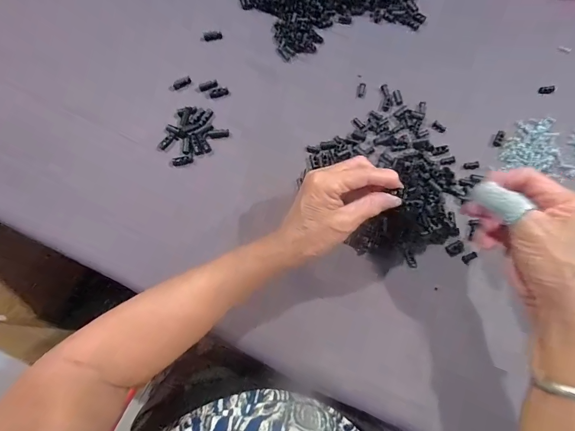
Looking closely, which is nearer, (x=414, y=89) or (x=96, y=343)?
(x=96, y=343)

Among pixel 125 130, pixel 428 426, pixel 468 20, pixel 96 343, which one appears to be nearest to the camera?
pixel 96 343

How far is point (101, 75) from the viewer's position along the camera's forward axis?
33.6cm

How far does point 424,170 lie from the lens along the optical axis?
1.202 ft

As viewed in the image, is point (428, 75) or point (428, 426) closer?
point (428, 426)

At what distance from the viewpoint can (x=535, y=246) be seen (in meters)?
0.24

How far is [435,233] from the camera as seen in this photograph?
356mm

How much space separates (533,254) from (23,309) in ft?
3.14

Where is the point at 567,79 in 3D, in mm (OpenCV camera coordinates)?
(363, -176, 410)

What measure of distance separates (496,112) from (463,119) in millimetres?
44

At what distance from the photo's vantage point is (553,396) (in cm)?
25.3

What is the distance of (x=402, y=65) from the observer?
417 millimetres

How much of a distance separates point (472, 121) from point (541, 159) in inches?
3.51

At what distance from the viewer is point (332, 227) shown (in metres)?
0.28

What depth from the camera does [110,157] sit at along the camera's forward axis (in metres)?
0.38

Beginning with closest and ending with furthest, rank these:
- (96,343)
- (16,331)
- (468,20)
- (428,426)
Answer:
(96,343) < (428,426) < (468,20) < (16,331)

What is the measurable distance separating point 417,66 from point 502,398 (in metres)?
0.39

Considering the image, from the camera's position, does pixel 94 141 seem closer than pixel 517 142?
Yes

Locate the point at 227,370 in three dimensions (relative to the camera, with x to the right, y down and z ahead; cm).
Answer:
(-7.6, 19.7, 40.3)

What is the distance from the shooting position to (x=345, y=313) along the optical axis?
340 millimetres

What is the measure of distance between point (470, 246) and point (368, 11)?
13.55 inches

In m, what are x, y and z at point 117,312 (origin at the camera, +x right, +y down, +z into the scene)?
(-0.161, 0.092, 0.298)

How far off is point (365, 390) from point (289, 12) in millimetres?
473
